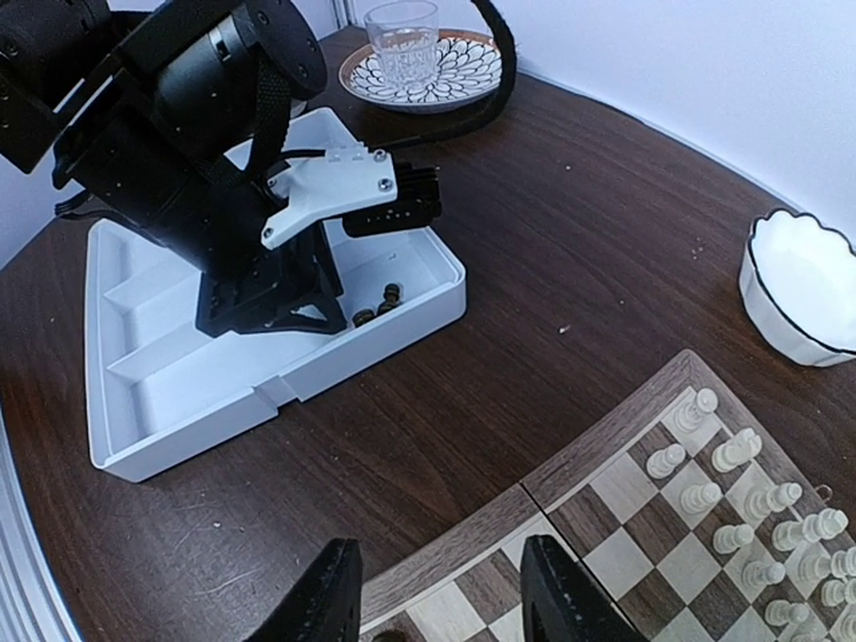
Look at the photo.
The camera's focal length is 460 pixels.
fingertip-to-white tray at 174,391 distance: 0.29 meters
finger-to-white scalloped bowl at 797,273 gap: 0.39 meters
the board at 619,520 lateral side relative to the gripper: Right
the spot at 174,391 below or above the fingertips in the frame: Above
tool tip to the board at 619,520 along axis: 0.09 meters
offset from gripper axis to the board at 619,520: 0.10 meters to the right / 0.10 meters down
